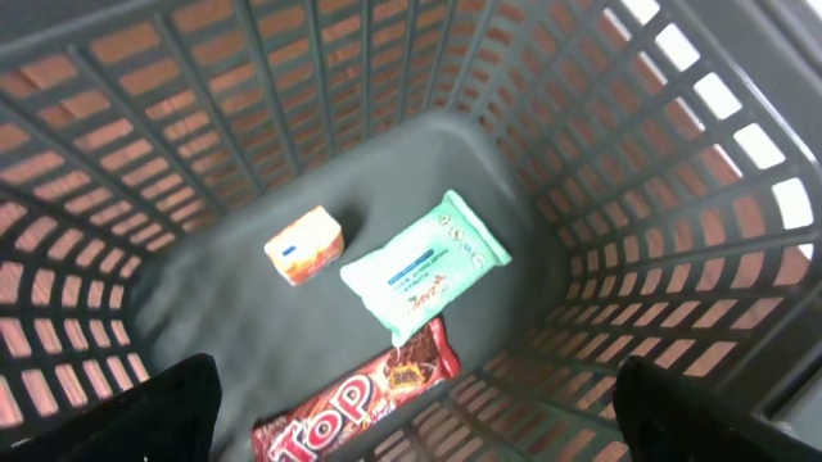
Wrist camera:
Centering the claw on the red chocolate bar seen at (348, 417) means moving it 5 cm left and 20 cm down.
The gap from the gripper tips to the pale green wipes packet seen at (423, 266) is around 27 cm.
From the fingertips, the distance to the basket seen at (604, 167) comes to 27 cm.
Along where the gripper points, the separation between its tips and the red chocolate bar seen at (348, 417) is 16 cm.
In the left-right direction, the small orange box seen at (303, 244) is displaced from the claw by 8 cm left.
Depth-wise, along the approach, the small orange box seen at (303, 244) lies in front of the fingers by 20 cm.
